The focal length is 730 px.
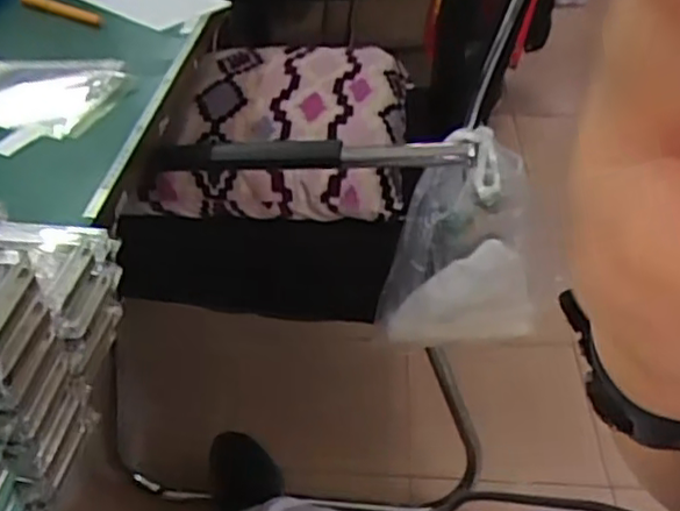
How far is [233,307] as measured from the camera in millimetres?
892

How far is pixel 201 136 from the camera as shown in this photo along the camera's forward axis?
82.3 centimetres

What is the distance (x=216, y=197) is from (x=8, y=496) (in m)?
0.491

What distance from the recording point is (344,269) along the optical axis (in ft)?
2.744

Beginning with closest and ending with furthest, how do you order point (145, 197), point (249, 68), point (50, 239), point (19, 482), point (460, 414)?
point (19, 482) → point (50, 239) → point (145, 197) → point (249, 68) → point (460, 414)

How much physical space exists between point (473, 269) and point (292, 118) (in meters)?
0.258

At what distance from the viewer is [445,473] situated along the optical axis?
3.813 feet

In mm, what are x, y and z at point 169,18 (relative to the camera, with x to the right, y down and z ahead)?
(-211, -293, 896)

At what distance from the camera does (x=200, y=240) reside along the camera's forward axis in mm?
819

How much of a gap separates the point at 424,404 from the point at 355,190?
0.521m

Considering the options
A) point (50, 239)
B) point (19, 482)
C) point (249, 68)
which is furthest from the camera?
point (249, 68)

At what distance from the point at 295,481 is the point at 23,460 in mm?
800

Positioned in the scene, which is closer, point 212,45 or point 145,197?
point 145,197

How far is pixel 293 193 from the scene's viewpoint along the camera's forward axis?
30.56 inches

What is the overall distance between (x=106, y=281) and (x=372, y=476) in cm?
79.6

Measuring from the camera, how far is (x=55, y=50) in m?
0.897

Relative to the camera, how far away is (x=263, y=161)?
708 millimetres

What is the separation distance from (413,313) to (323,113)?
242 millimetres

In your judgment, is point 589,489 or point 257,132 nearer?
point 257,132

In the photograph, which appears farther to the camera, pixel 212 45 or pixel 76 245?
pixel 212 45

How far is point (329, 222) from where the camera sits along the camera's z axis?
2.612 ft

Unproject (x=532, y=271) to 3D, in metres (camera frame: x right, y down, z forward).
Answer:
(0.199, 0.017, 0.767)

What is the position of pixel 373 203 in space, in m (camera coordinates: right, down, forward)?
(0.035, -0.054, 0.764)
